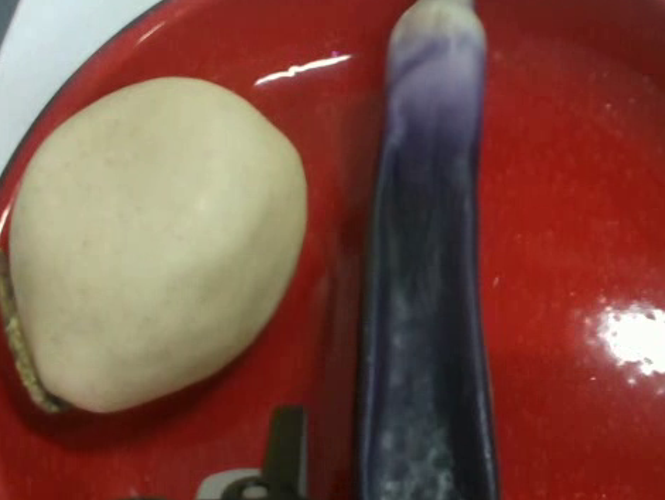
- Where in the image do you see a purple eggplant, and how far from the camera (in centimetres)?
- (426, 306), 22.0 centimetres
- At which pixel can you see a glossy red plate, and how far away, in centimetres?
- (631, 193), 26.2 centimetres
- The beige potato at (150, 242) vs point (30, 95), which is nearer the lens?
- the beige potato at (150, 242)
